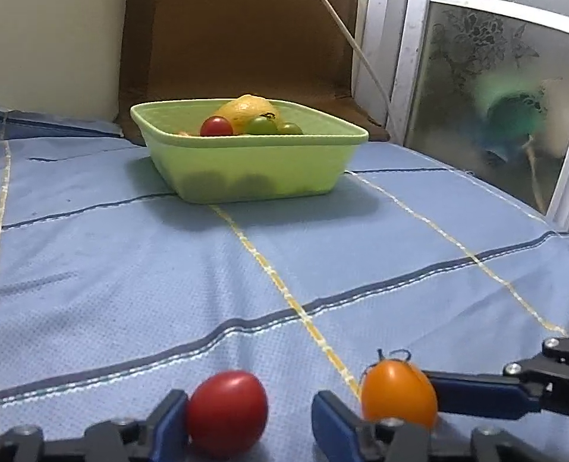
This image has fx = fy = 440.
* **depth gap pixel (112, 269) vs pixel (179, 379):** 5.9 centimeters
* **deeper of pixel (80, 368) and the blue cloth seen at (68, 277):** The blue cloth seen at (68, 277)
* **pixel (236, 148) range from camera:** 29.2 centimeters
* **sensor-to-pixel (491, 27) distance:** 56.4 centimeters
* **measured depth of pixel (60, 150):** 42.8 centimeters
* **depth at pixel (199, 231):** 27.9 centimeters
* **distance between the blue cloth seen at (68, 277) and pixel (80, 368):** 7.0 centimeters
